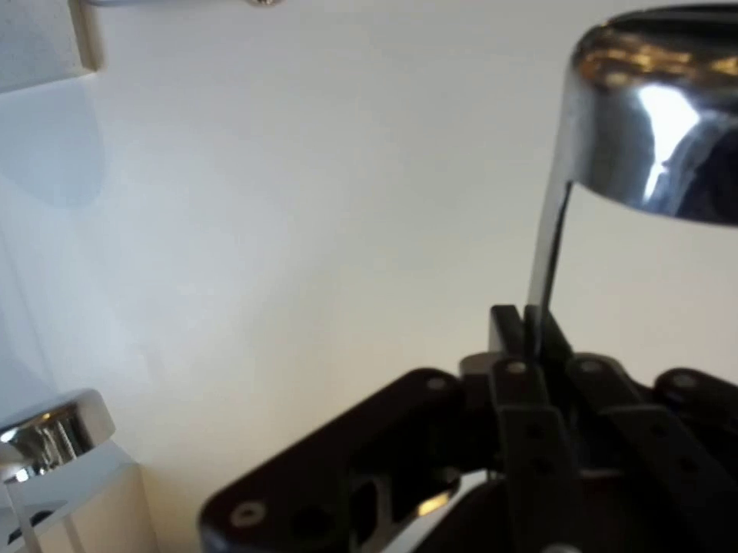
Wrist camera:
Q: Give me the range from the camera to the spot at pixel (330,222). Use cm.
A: 55.2 centimetres
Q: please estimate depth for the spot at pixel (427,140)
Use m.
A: 0.523 metres
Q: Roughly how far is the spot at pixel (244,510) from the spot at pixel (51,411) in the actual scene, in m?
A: 0.376 metres
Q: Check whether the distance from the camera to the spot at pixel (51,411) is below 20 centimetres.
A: nope
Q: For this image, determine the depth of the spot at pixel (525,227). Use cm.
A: 51.2 centimetres
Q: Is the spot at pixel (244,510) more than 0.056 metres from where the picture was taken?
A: yep
